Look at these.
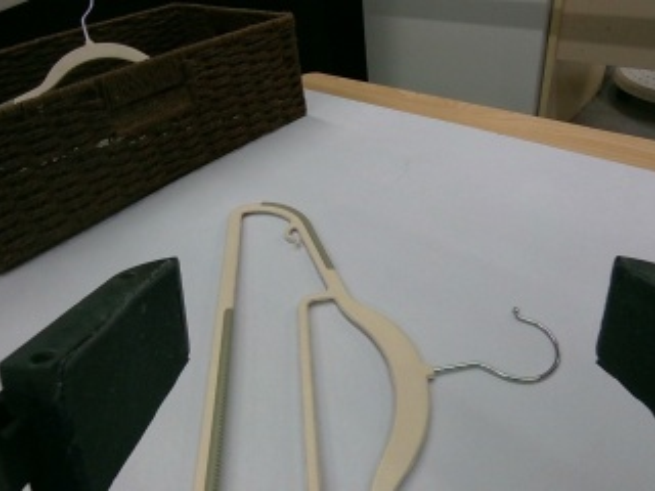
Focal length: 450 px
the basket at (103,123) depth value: 16.1 inches
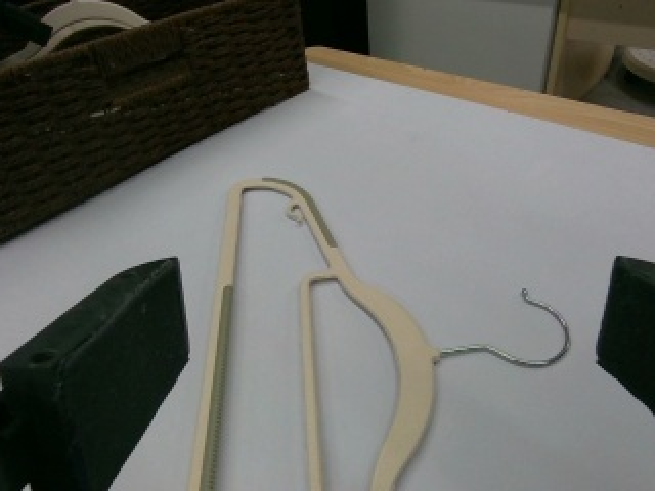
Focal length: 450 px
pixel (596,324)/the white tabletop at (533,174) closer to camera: pixel (596,324)
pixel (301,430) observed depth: 9.0 inches
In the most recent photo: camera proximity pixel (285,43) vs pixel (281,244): pixel (281,244)
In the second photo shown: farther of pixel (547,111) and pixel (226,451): pixel (547,111)
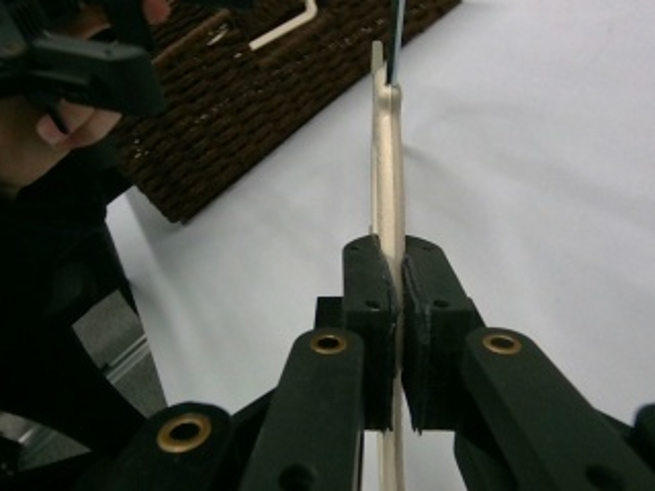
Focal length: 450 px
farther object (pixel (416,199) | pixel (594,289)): pixel (416,199)
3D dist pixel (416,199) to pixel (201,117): 8.1 inches
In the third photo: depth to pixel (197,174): 15.9 inches
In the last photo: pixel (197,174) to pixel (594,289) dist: 12.9 inches
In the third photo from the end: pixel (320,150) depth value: 19.2 inches
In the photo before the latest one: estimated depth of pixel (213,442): 8.8 inches
